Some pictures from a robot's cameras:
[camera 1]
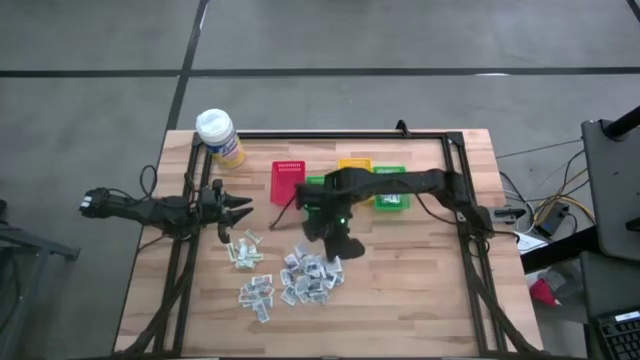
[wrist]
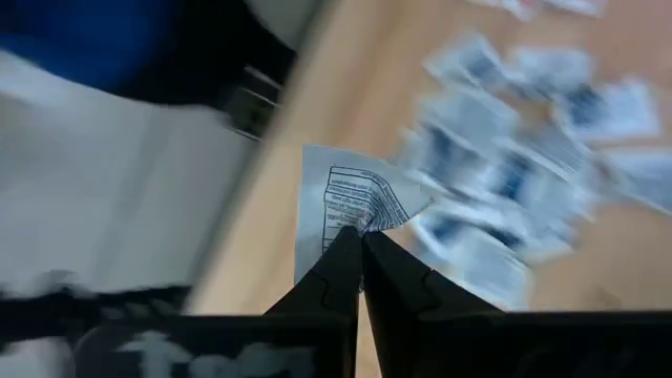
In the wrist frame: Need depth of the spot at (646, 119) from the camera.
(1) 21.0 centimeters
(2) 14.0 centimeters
(1) 21.0 centimeters
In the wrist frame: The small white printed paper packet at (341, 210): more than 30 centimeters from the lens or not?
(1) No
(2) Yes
(1) No
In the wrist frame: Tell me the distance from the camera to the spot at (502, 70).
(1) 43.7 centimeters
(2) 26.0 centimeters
(2) 26.0 centimeters
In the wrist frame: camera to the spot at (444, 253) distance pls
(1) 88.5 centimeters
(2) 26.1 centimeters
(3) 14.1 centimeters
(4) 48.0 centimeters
(2) 26.1 centimeters
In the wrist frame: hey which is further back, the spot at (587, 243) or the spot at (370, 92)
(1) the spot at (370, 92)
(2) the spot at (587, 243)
(1) the spot at (370, 92)
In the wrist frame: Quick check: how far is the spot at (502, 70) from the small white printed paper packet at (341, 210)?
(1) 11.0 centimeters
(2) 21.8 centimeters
(2) 21.8 centimeters
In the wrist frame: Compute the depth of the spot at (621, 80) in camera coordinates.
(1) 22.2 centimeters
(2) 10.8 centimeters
(1) 22.2 centimeters
